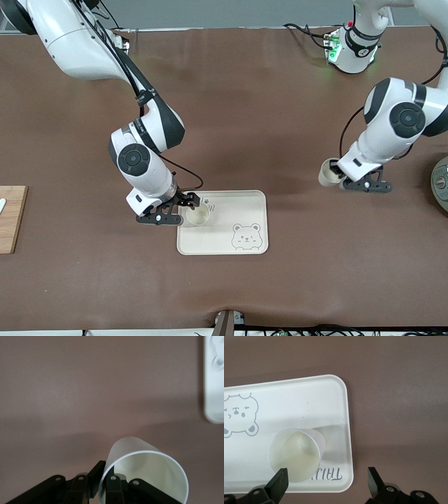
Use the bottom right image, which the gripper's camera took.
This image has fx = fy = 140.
The cream bear tray at pixel (311, 399) lies at roughly twenty-six centimetres from the camera.
The front-to-back separation from the spot at pixel (440, 358) back to the spot at pixel (238, 392) is five centimetres.
The spot at pixel (405, 488) sits twenty-five centimetres from the camera.
In this image, the depth of the spot at pixel (442, 378) is roughly twenty-three centimetres.
